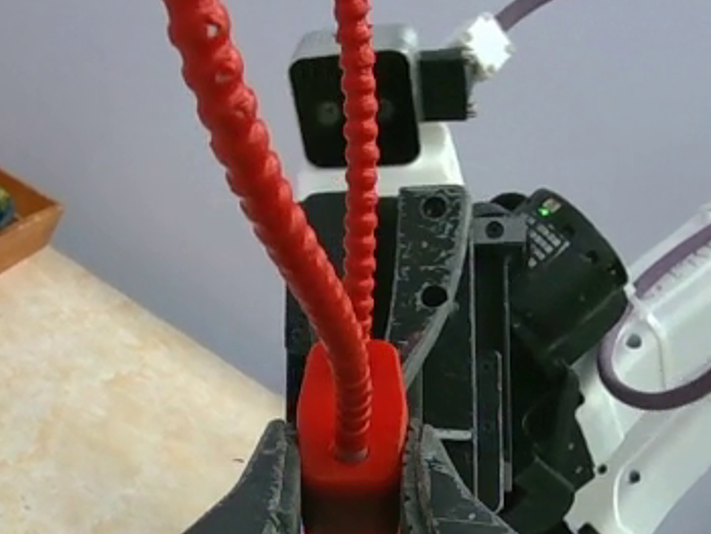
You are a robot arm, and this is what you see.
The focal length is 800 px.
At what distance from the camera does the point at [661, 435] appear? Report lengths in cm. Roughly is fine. 44
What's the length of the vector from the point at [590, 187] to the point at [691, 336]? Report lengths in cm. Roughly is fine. 39
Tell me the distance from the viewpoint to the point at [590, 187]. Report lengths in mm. 751
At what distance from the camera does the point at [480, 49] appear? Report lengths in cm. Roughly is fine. 28
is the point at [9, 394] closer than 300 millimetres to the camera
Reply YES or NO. NO
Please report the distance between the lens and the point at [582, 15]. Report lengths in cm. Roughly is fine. 73
